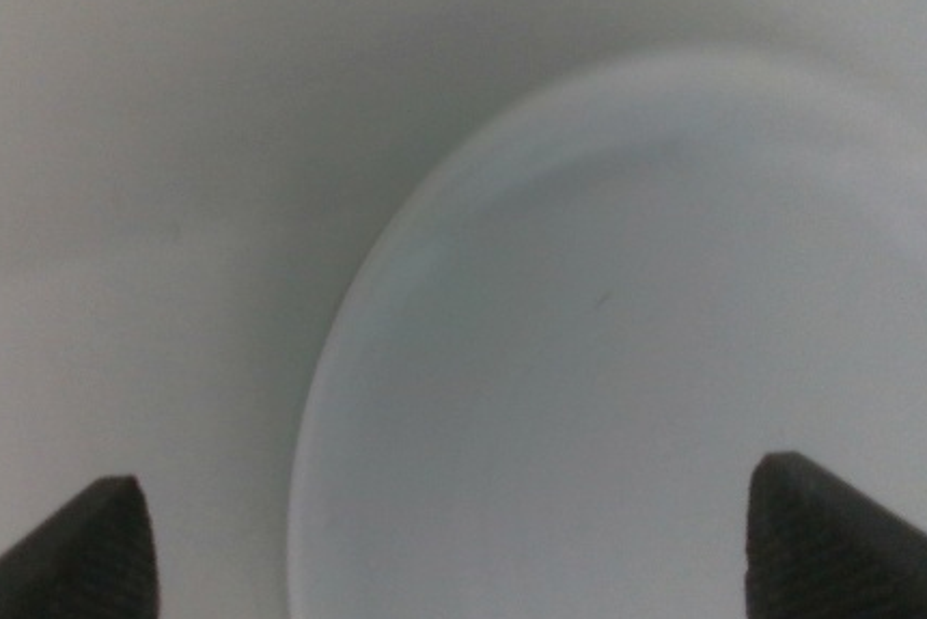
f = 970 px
Along the line the hand is pointing, how far ahead of the fingertips does the white bowl at (684, 378) lie? Answer in cm. Roughly is fine.
10

Quick one: lateral offset from the jaws to the white bowl at (684, 378)? Answer in cm. Roughly is fine.
6 to the right

